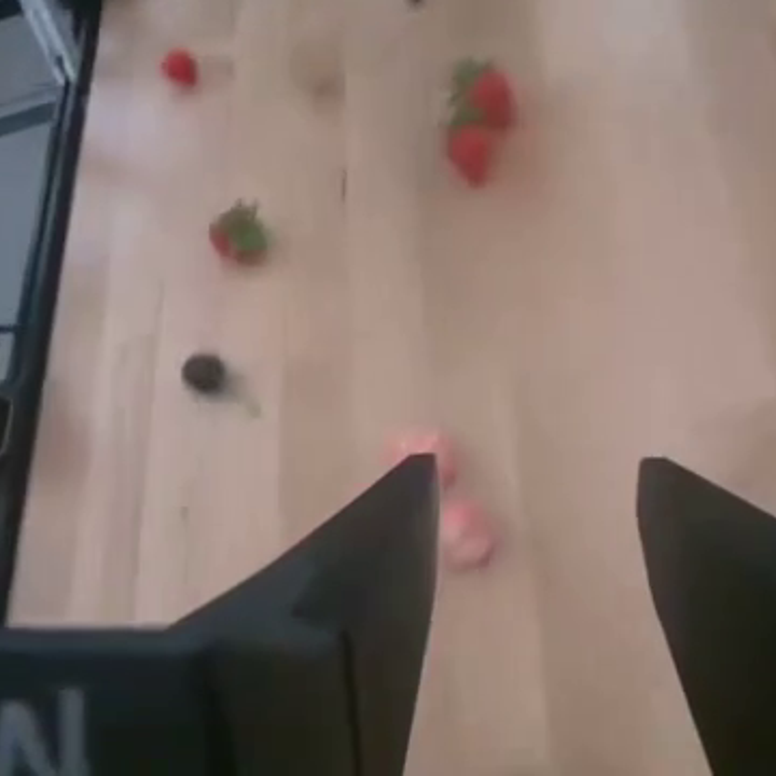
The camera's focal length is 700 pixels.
With the gripper opened to 0.01 m, will the strawberry at 236,229 fit between the fingers? Reply YES or NO. NO
So how far away from us is the strawberry at 236,229 in this picture? 0.449 m
